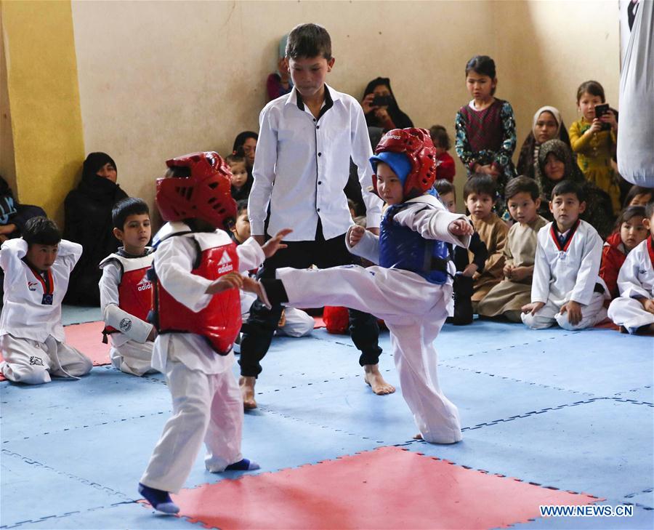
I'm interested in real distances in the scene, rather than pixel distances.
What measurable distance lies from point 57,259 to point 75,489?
2.48 m

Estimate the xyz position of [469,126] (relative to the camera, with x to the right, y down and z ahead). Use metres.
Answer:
(1.37, -1.34, 8.76)

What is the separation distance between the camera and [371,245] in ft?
14.0

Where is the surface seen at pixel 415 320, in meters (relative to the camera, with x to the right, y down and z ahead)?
(0.39, 0.24, 4.00)

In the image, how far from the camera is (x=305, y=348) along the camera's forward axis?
20.4ft

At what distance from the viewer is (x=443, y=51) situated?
35.7 feet

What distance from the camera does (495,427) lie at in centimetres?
426

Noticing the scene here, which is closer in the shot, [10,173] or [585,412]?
[585,412]

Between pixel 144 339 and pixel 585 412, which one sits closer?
pixel 585 412

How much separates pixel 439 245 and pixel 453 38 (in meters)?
7.41

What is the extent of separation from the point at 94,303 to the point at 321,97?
14.4 ft

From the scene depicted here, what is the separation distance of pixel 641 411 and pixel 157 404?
8.15 feet

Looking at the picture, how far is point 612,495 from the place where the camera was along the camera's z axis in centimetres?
334

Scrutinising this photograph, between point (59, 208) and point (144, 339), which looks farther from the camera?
point (59, 208)

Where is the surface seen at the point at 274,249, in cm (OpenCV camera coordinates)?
(-21, -6, 358)

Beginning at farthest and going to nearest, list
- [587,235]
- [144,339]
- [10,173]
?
1. [10,173]
2. [587,235]
3. [144,339]

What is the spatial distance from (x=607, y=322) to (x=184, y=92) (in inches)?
191

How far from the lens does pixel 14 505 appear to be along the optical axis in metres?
3.45

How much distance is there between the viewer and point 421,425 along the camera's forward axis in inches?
160

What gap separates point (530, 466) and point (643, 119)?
1.46 m

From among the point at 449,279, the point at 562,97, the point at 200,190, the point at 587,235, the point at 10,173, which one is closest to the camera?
the point at 200,190

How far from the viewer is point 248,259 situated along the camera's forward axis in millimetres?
3650

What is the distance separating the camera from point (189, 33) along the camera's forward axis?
921cm
